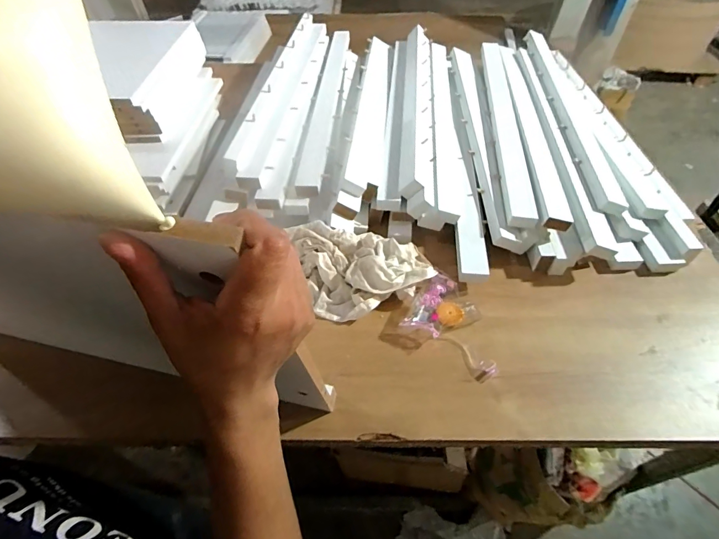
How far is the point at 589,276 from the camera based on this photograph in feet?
2.253

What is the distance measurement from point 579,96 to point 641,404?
813mm

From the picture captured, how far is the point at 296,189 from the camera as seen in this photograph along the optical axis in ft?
2.378

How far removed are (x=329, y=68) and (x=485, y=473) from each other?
1240mm

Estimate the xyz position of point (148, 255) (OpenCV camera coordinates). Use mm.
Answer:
(-108, -7, 193)

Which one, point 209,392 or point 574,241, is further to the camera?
point 574,241

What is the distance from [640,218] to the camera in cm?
71.9

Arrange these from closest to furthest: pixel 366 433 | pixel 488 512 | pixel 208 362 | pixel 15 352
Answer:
pixel 208 362 < pixel 366 433 < pixel 15 352 < pixel 488 512

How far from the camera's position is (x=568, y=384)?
0.555 metres

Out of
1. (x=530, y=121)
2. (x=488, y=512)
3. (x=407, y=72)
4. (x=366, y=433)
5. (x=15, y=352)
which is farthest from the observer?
(x=488, y=512)

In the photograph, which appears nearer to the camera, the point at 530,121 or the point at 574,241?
the point at 574,241

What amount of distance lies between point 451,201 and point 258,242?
0.599 metres

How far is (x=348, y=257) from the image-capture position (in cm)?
67.7

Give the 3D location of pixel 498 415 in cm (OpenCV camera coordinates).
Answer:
(19.2, 20.0, 51.9)

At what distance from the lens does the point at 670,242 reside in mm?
678

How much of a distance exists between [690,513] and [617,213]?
3.913 feet

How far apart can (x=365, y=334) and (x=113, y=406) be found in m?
0.385

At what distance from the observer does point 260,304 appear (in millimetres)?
190

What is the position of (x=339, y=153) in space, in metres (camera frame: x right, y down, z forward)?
(-0.041, -0.243, 0.790)

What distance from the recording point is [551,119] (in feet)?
2.870

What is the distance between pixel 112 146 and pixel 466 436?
1.654 ft

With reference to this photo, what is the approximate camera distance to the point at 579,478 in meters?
0.821
